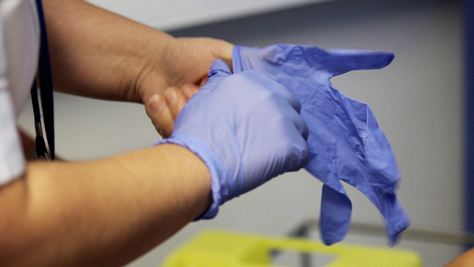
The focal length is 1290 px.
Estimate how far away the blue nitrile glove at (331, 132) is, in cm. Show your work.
Endpoints: (325, 49), (326, 244)
Physical size: about 19.1 cm
Size in pixels = sqrt((326 - 325)^2 + (244 - 49)^2) = 195 px
Distance = focal length * physical size / size in pixels = 1290 * 19.1 / 195 = 126.4 cm
